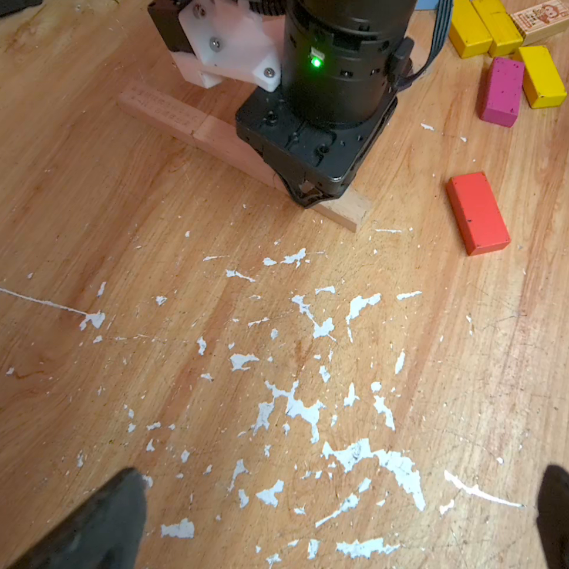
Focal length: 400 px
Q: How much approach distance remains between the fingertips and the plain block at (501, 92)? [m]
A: 0.317 meters.
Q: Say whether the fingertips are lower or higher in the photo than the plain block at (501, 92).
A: Lower.
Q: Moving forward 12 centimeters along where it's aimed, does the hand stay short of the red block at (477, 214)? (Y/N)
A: Y.
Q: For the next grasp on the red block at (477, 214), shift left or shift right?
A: Right.
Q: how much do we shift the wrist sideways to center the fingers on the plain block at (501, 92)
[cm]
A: Right: 14.2 centimeters.
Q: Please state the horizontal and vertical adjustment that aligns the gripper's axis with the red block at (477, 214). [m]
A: Right: 0.106 meters; down: 0.020 meters.
